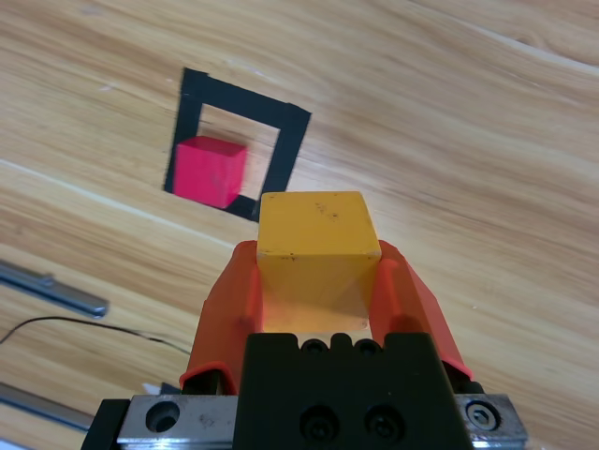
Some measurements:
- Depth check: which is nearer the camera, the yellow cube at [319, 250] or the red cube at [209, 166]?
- the yellow cube
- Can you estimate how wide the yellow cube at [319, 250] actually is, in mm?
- about 39 millimeters
